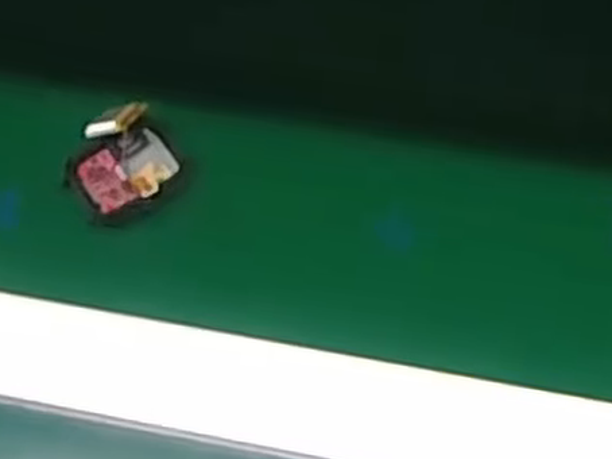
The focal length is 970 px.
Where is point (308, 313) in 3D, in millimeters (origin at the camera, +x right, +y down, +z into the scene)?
(1, 35, 408)

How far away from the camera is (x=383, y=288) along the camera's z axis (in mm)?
415

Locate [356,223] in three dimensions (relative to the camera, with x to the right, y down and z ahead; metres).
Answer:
(0.022, -0.002, 0.416)

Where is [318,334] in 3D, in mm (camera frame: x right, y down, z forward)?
(6, 44, 410)

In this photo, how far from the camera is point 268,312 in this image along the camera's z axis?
403mm

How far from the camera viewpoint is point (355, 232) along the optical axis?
1.364 feet

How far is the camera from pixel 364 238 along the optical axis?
41.6 cm

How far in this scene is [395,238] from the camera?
0.415m

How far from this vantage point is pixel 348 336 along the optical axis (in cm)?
41.2

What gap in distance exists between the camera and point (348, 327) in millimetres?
412

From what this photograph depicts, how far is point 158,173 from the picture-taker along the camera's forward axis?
40.7 centimetres

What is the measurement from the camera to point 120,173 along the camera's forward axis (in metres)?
0.409
